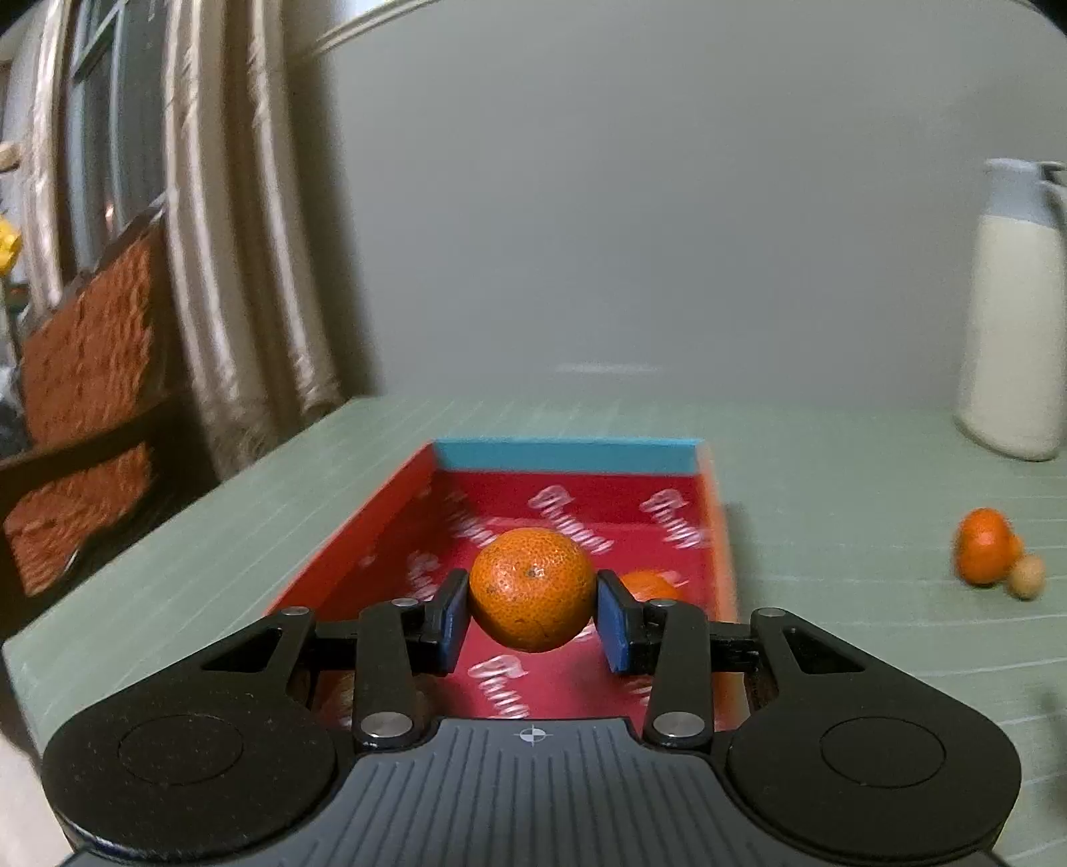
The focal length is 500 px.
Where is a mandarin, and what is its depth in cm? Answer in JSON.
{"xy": [532, 587], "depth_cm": 13.8}
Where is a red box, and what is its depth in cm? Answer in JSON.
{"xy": [374, 527], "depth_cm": 25.8}
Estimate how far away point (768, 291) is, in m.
0.46
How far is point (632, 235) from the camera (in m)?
0.50
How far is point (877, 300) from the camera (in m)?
0.41
